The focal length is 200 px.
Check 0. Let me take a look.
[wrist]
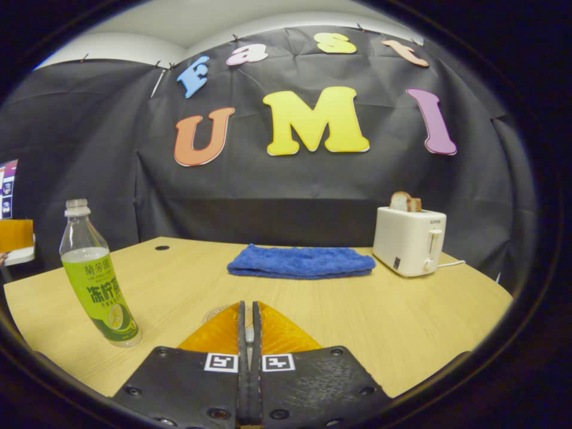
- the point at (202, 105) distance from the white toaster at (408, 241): 103 cm.
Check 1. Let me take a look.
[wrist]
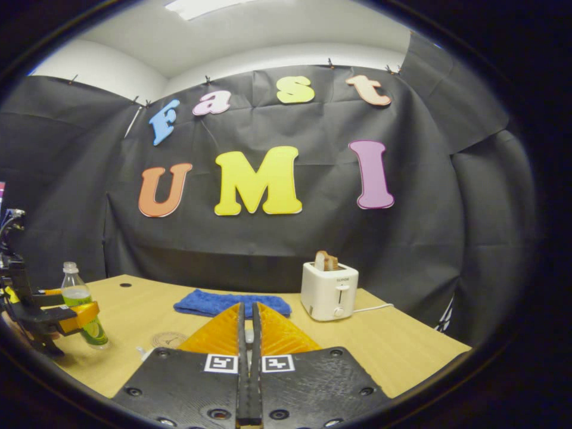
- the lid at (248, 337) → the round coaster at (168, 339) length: 39 cm.
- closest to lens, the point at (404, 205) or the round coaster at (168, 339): The round coaster at (168, 339).
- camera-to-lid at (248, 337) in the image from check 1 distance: 9 cm.
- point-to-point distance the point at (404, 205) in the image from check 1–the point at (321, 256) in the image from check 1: 40 cm.
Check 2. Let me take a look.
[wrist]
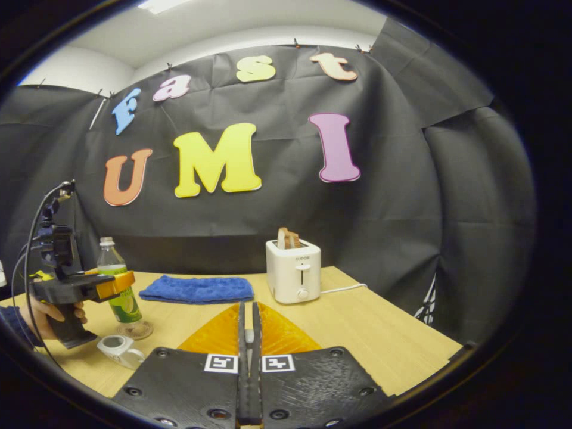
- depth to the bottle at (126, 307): 22 cm.
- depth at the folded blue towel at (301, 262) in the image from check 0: 47 cm.
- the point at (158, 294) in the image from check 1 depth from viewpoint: 55 cm.
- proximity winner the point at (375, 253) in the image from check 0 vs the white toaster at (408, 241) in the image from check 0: The white toaster at (408, 241) in the image from check 0.
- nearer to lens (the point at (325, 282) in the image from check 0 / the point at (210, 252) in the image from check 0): The point at (325, 282) in the image from check 0.
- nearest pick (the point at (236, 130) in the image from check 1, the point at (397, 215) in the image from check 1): The point at (397, 215) in the image from check 1.
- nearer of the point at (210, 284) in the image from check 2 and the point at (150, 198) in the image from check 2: The point at (210, 284) in the image from check 2.
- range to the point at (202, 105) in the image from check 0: 75 cm.
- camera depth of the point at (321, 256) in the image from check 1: 57 cm.
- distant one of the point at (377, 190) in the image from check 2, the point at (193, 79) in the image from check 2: The point at (193, 79) in the image from check 2.
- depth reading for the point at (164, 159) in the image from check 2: 68 cm.
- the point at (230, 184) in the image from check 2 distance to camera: 68 cm.
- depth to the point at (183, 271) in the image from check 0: 41 cm.
